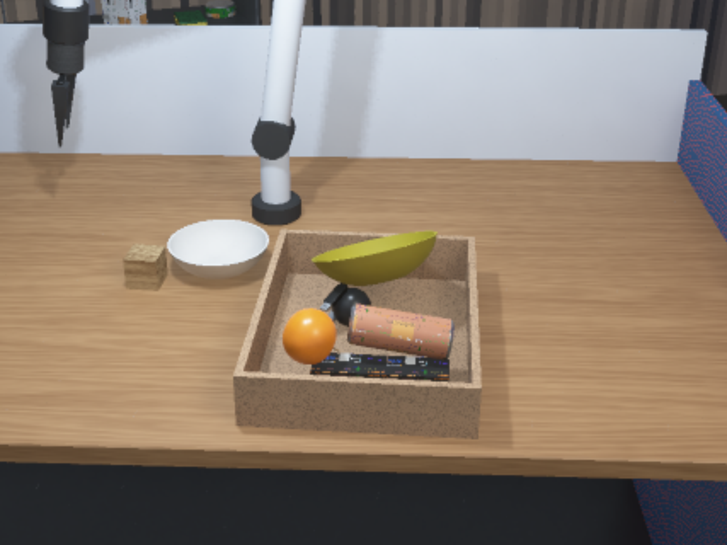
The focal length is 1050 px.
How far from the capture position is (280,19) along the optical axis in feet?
5.381

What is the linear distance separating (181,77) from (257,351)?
806 millimetres

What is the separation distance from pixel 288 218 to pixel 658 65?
76.3 centimetres

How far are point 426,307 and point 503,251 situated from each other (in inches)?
9.08

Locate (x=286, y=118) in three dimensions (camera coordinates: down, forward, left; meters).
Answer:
(-0.256, 1.729, 0.128)

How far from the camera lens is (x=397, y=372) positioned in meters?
1.341

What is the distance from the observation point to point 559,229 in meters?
1.796

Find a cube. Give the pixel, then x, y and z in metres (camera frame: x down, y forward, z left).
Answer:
(145, 268), at (-0.006, 1.584, 0.332)

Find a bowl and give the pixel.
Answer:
(218, 247)

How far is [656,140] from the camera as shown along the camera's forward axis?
80.22 inches

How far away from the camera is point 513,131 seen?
6.682 ft

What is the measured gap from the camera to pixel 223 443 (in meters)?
1.279

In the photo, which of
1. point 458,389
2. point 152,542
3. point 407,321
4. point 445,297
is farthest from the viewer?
point 152,542

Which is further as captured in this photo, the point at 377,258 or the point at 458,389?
the point at 377,258

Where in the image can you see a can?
(400,331)

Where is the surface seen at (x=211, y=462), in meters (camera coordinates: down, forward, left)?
(0.231, 1.280, 0.185)

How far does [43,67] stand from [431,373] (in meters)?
1.099

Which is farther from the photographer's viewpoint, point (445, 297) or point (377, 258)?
point (445, 297)

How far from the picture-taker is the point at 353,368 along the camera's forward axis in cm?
134.7

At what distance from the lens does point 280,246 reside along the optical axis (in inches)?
61.91
